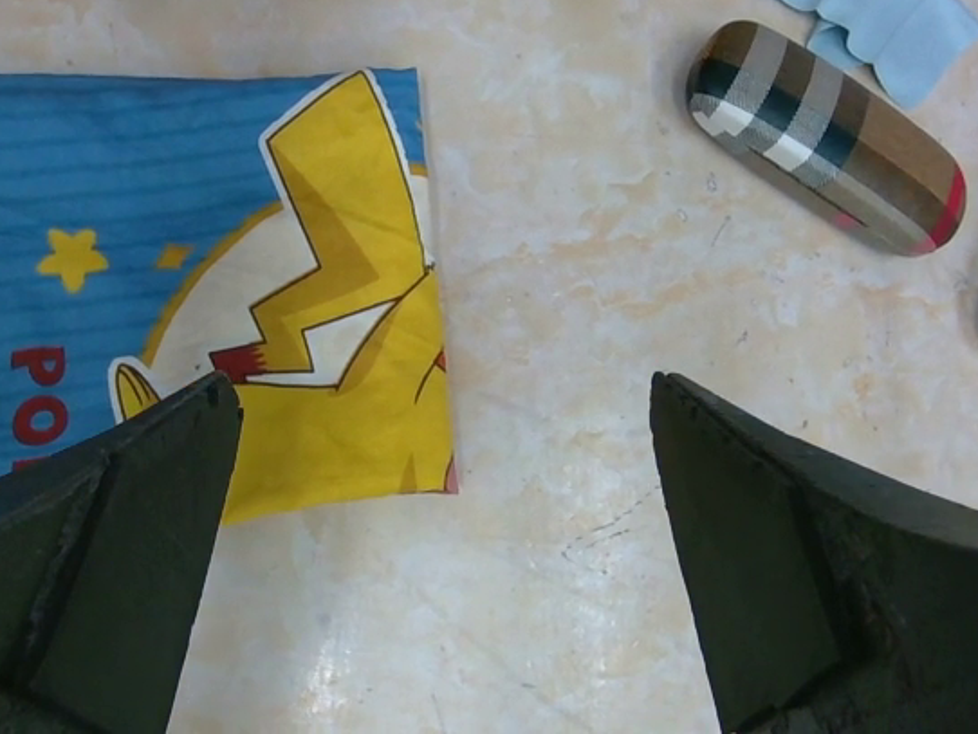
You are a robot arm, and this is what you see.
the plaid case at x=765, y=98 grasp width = 5.7 centimeters
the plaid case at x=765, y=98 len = 15.5 centimeters
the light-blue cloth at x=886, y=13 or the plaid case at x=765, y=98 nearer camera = the plaid case
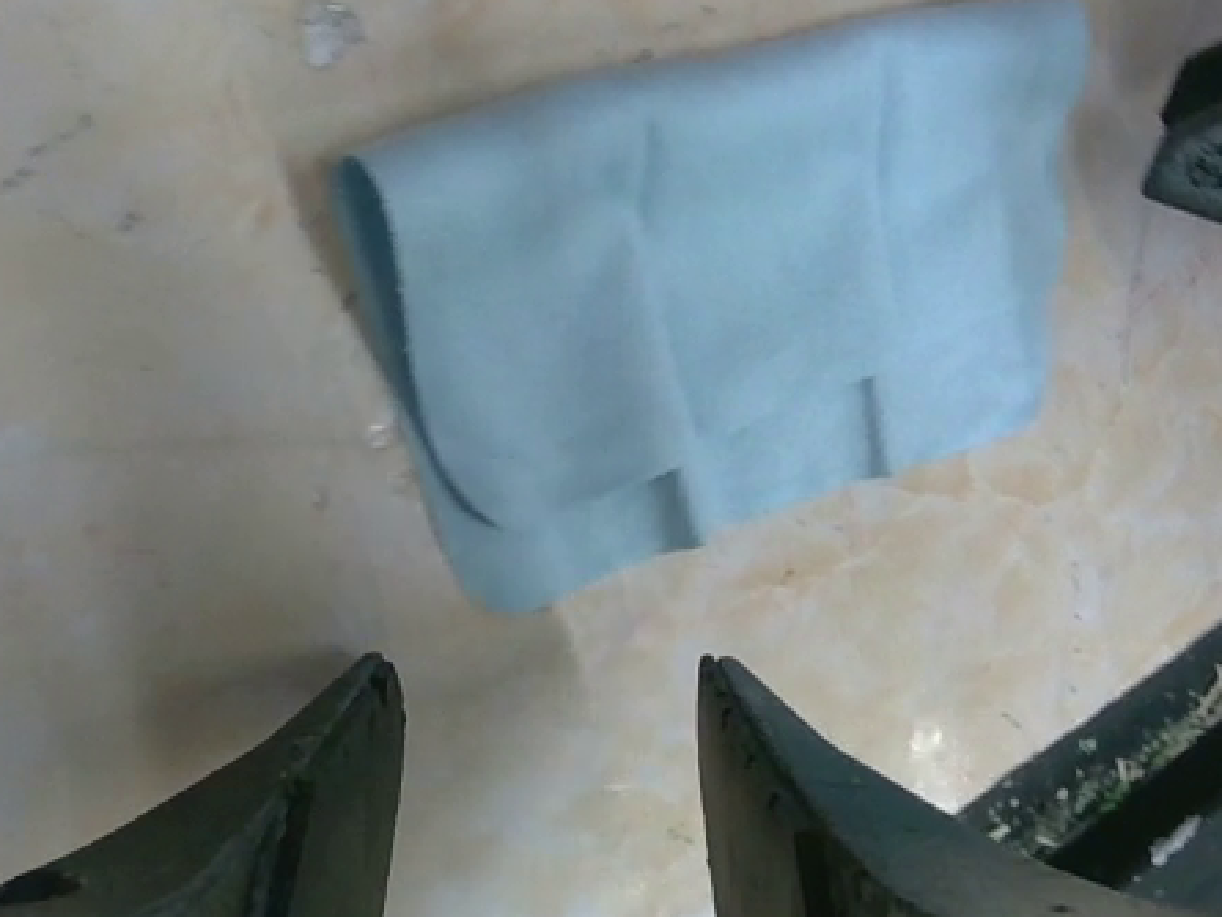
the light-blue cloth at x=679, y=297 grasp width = 7.3 centimeters
